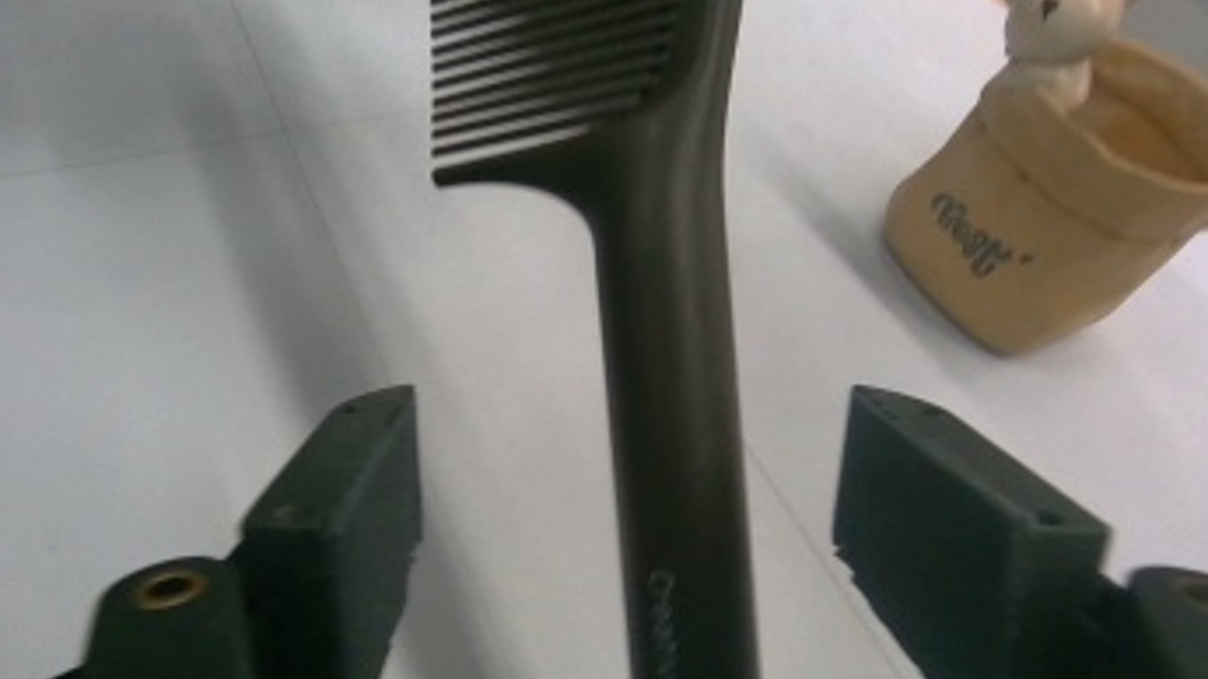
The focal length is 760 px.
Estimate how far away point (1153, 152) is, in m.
0.246
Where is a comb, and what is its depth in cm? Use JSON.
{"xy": [582, 68], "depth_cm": 8.3}
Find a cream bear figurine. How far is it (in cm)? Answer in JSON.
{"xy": [1062, 36], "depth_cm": 20.8}
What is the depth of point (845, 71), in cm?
35.8
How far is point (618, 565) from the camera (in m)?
0.204
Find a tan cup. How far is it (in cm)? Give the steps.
Location: (1062, 197)
Opposite edges: (981, 98), (1154, 271)
Span in the image = √((1154 - 981)² + (271 - 98)²) = 245 px
Actual span ≈ 7.4 cm
Distance = focal length × actual span / span in the image = 760 × 7.4 / 245 = 23.0 cm
